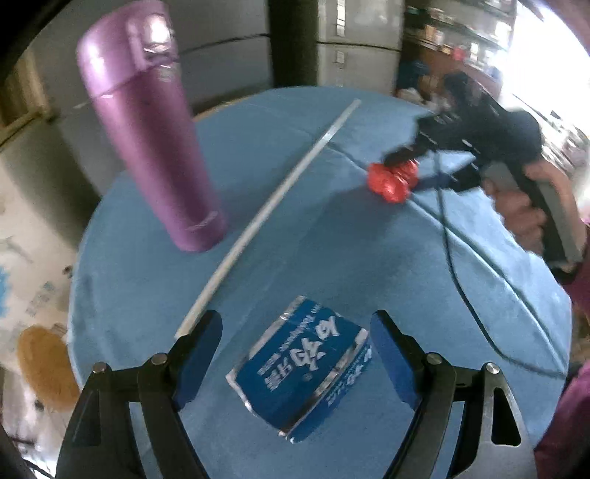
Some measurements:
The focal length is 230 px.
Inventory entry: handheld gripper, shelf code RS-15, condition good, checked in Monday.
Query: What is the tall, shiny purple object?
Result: It looks like a flask or drink bottle with a lid.
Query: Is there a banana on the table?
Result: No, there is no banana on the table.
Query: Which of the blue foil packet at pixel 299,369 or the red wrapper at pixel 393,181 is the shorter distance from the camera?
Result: Should be the blue foil packet.
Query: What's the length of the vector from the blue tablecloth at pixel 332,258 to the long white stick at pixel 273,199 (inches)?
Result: Around 3.8 inches.
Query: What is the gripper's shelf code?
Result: The gripper's shelf code is RS-15.
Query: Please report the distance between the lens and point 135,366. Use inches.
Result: Approximately 6.0 inches.
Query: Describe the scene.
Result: A round table with a blue top holds a purple flask, a long pale stick and a blue packet with white writing. At the right, a hand holds a black gripper with a cable, near a crumpled red item. Cabinets and shelves are blurred in the background.
